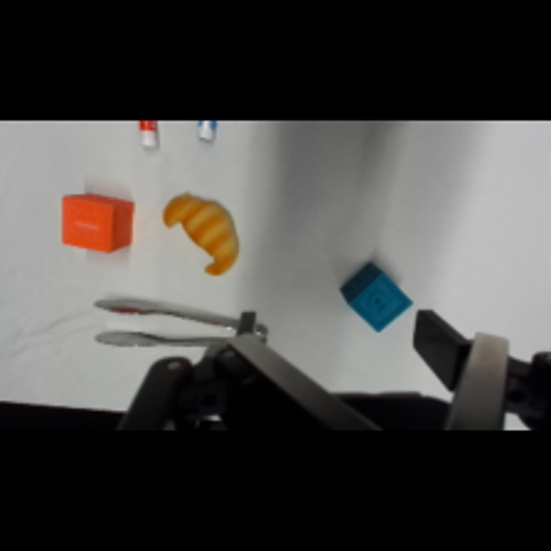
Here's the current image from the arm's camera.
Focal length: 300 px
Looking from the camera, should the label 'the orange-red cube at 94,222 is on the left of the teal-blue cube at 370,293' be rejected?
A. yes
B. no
B.

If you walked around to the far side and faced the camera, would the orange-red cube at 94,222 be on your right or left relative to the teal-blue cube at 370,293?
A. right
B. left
A.

